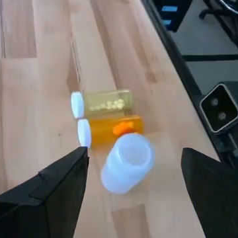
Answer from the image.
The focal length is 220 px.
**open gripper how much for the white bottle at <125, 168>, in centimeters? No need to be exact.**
Around 3 cm, I'd say.

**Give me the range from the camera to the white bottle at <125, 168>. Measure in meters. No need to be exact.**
I'd say 0.15 m.

